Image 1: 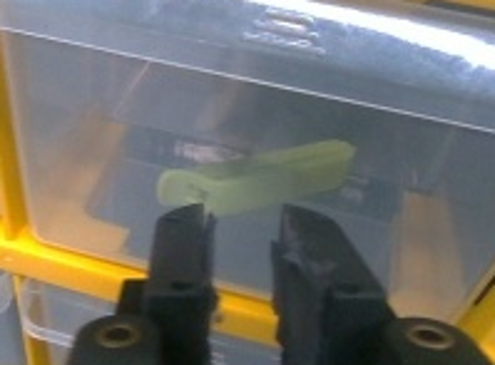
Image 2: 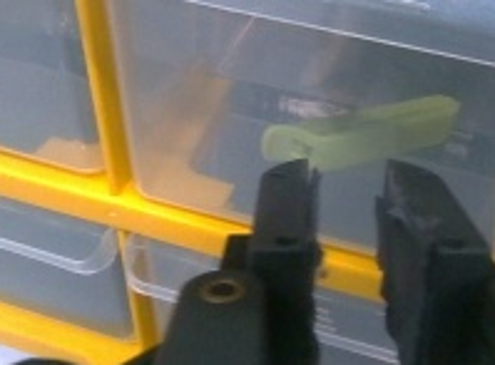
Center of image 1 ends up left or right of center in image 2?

Right

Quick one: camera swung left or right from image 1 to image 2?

Left

